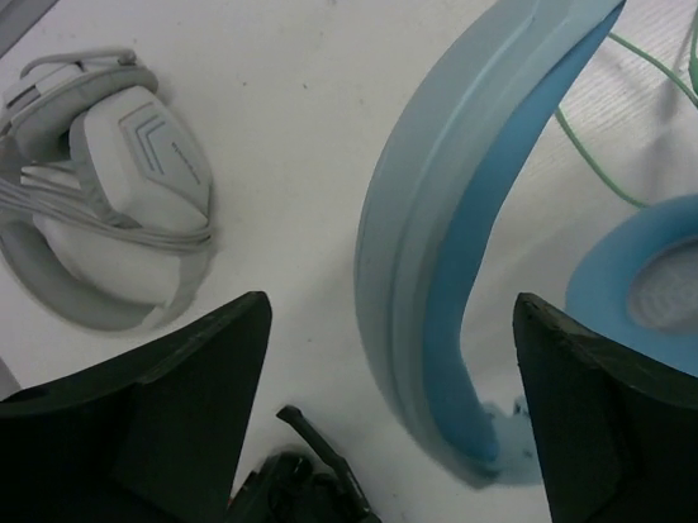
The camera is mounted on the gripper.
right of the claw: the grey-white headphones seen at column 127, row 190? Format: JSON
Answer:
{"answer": false}
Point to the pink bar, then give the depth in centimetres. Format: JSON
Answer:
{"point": null, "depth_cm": null}
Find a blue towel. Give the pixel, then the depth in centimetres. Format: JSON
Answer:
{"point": null, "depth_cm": null}
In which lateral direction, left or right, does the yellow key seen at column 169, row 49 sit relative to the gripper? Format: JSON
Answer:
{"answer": null}
